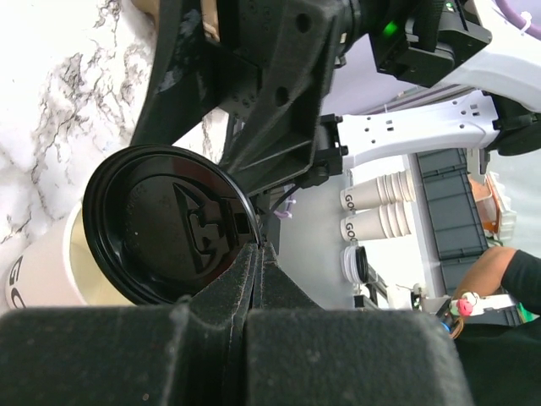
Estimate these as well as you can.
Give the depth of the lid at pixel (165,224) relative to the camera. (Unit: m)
0.170 metres
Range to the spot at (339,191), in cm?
93.7 centimetres
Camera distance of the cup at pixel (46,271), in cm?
18.1 centimetres
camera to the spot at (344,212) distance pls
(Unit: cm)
93.2 centimetres
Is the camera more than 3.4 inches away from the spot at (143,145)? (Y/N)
Y
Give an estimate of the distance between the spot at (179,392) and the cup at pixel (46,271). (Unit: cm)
18.3 centimetres
